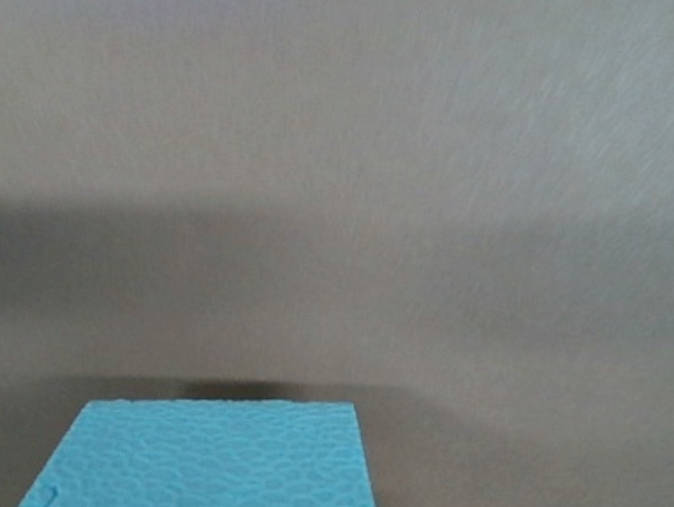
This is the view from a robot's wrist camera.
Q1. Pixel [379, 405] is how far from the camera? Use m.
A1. 0.178 meters.

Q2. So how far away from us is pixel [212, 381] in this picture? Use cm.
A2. 17.8 centimeters.

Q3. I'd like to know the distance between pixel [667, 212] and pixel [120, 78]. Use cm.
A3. 13.7 centimeters.

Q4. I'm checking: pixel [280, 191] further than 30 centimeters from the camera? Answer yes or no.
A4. No.

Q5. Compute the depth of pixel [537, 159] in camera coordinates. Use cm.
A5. 17.2 centimeters.

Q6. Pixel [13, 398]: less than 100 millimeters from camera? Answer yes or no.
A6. No.

